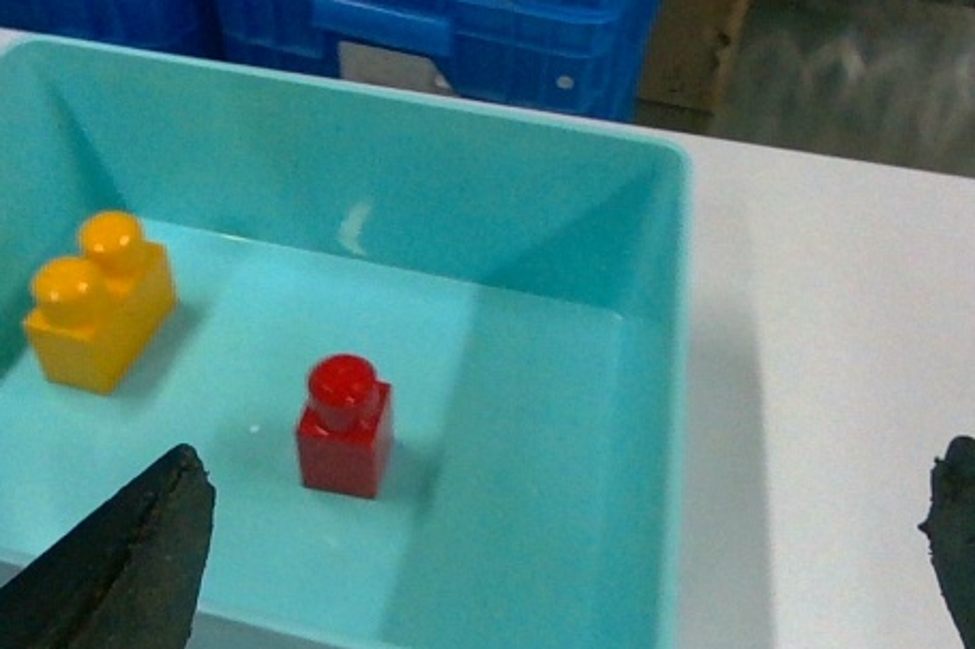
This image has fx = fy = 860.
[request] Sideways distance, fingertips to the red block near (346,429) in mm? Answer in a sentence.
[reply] Measured left/right from the fingertips, the red block near (346,429) sits 63 mm to the left.
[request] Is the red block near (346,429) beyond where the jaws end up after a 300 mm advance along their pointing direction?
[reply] No
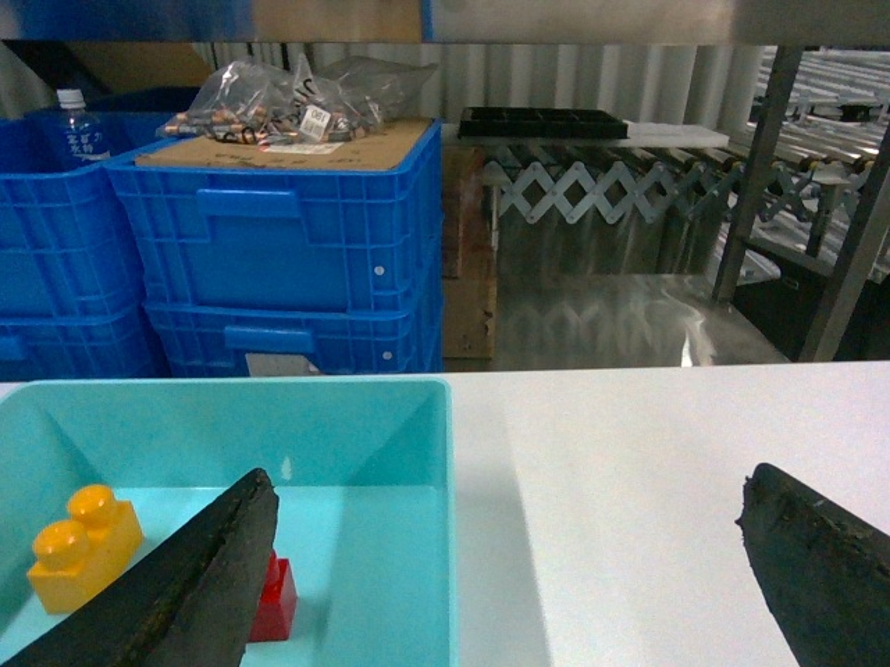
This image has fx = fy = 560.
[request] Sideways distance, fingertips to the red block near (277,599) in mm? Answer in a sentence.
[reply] Measured left/right from the fingertips, the red block near (277,599) sits 112 mm to the left.
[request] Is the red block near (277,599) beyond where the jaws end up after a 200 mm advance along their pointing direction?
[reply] No
